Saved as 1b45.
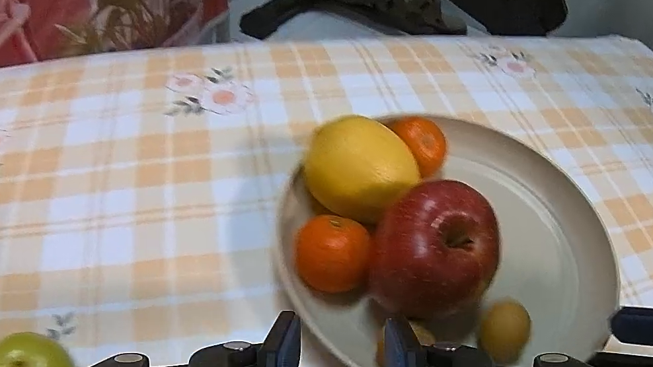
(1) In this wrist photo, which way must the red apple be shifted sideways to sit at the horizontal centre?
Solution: Left.
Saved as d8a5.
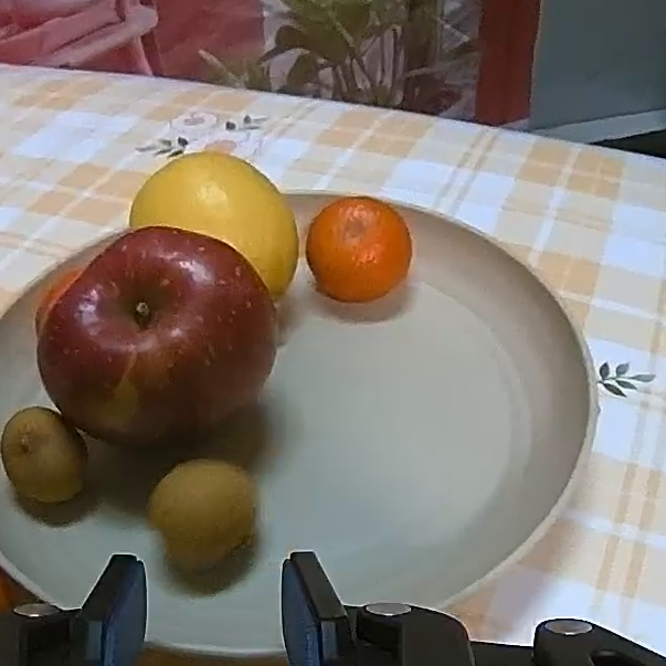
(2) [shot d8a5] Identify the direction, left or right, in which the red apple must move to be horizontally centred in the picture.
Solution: Right.
